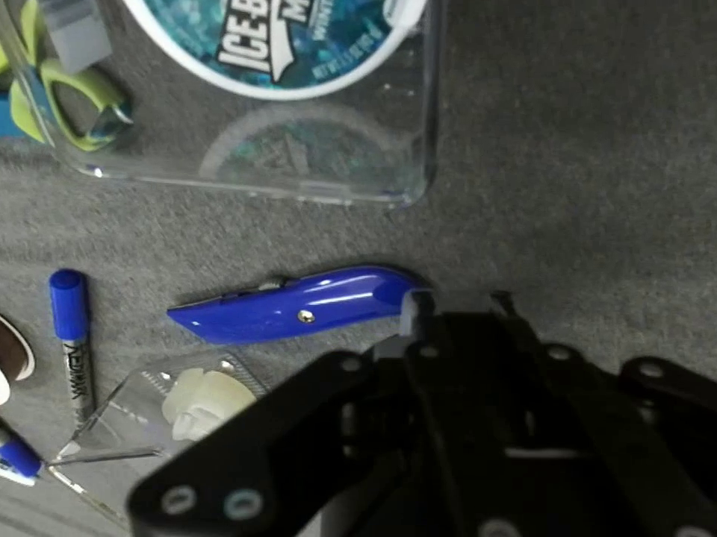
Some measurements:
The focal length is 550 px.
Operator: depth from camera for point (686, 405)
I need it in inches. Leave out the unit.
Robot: 4.2
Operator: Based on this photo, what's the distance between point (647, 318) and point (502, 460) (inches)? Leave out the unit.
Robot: 7.1
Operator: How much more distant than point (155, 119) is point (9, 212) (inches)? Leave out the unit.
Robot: 2.3
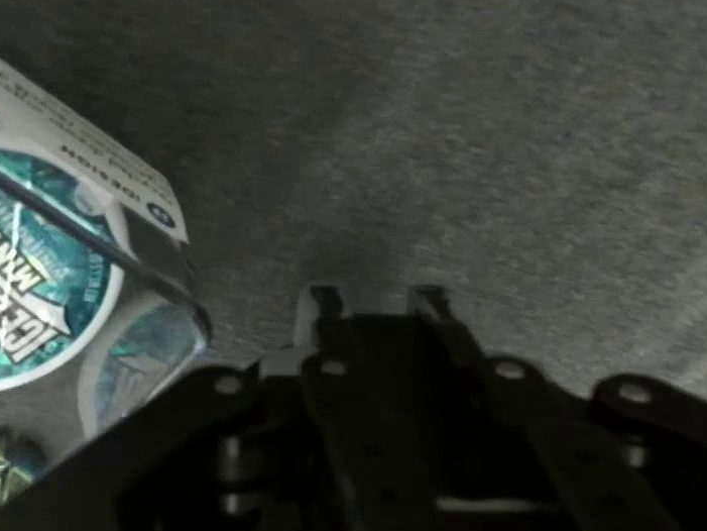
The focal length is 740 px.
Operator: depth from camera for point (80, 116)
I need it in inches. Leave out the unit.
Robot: 7.5
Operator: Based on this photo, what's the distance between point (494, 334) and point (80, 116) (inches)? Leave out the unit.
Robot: 6.6
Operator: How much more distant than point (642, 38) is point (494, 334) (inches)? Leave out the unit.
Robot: 2.1
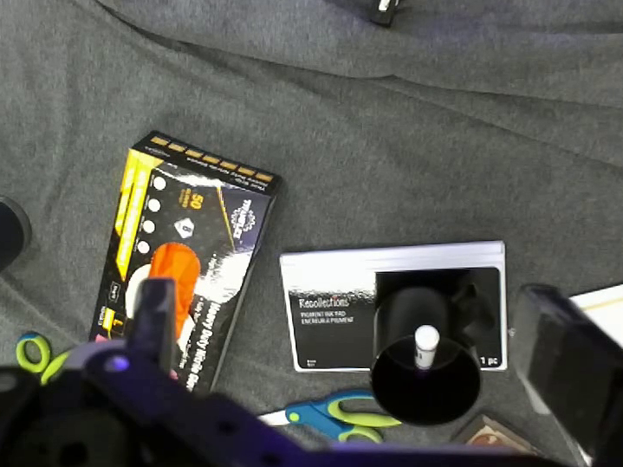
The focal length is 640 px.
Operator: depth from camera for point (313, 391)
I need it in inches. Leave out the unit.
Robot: 26.6
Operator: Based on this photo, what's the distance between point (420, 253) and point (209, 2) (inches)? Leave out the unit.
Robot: 11.4
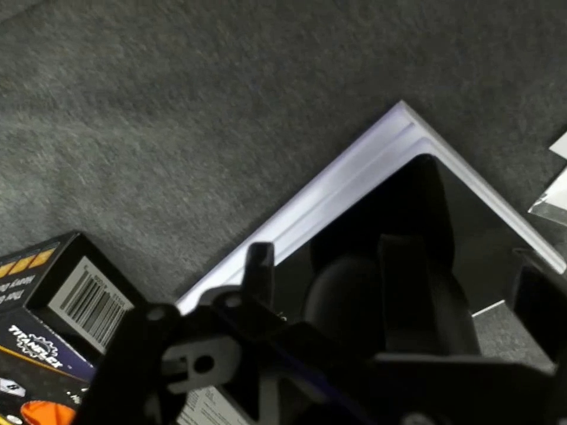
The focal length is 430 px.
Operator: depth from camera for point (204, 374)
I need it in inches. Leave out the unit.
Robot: 4.5
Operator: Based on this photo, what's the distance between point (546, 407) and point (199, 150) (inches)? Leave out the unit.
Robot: 7.6
